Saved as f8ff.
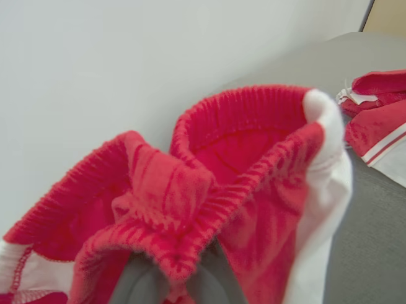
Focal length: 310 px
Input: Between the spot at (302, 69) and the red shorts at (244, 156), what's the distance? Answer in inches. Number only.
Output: 21.1
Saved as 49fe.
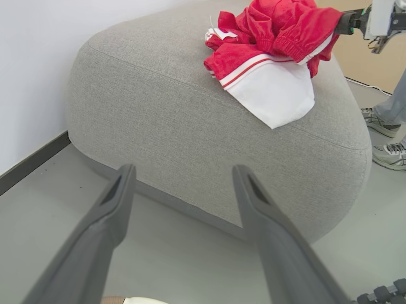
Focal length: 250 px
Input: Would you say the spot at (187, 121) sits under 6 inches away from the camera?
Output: no
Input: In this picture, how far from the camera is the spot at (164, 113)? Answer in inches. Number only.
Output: 14.7
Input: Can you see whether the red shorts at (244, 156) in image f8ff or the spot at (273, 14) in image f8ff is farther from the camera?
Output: spot at (273, 14) in image f8ff
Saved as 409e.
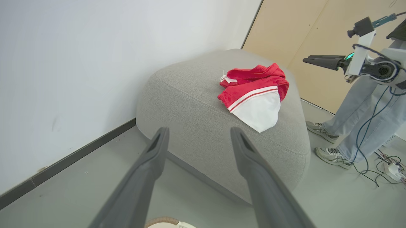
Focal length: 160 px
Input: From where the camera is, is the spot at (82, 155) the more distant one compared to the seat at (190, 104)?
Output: yes
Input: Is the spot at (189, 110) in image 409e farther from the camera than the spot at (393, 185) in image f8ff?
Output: yes
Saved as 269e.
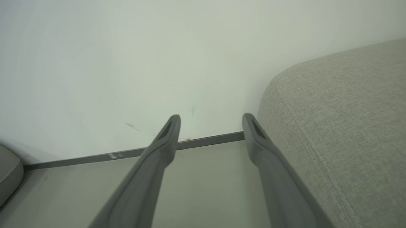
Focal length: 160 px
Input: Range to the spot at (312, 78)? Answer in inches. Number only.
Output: 9.2
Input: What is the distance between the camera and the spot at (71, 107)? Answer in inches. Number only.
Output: 21.4
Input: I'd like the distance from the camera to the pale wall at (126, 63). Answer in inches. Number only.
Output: 16.9
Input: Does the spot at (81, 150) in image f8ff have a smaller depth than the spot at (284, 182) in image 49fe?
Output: no
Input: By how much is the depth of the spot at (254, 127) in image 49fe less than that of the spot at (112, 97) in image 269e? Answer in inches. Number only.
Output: 5.8
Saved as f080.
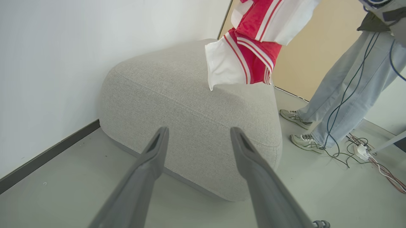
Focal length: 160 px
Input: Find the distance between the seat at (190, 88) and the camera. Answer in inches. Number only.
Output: 16.0
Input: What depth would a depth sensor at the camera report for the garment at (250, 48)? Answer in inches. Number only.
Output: 12.3
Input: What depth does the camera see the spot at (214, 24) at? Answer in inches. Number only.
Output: 53.0
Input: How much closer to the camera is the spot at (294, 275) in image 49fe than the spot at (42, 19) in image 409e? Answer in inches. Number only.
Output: 7.7
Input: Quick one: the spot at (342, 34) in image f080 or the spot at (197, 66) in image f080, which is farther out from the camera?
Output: spot at (342, 34) in image f080
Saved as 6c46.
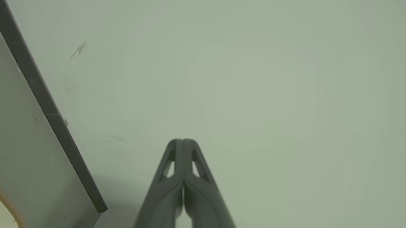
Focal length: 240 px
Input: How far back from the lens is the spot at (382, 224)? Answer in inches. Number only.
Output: 30.9
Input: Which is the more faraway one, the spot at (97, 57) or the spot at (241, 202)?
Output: spot at (241, 202)
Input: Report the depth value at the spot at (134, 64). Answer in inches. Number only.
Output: 21.1
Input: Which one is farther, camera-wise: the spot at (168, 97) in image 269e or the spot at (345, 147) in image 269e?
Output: spot at (168, 97) in image 269e
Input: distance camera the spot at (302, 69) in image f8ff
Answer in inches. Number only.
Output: 23.8
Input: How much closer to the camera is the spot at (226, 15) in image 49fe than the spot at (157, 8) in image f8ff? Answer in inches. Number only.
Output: 3.6
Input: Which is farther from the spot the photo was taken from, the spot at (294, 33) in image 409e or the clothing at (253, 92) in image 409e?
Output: spot at (294, 33) in image 409e
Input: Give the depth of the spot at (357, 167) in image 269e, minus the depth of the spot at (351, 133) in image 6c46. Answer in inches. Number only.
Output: -18.6
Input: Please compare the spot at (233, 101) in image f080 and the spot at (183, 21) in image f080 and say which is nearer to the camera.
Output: spot at (233, 101) in image f080
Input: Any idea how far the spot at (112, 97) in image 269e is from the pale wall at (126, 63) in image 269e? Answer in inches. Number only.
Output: 5.7
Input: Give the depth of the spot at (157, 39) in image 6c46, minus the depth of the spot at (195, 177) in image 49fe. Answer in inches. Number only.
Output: 3.4
